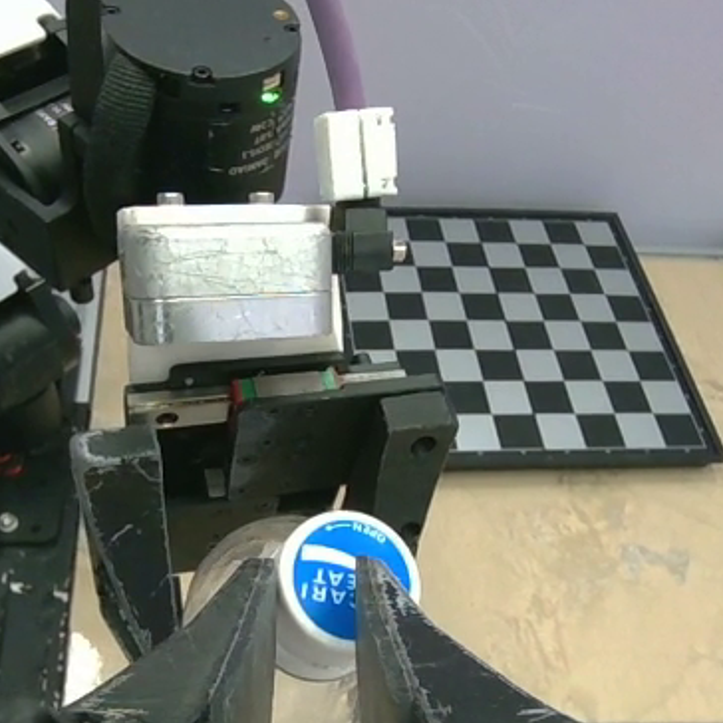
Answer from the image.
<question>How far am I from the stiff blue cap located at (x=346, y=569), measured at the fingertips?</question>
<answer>Roughly 0.7 centimeters</answer>
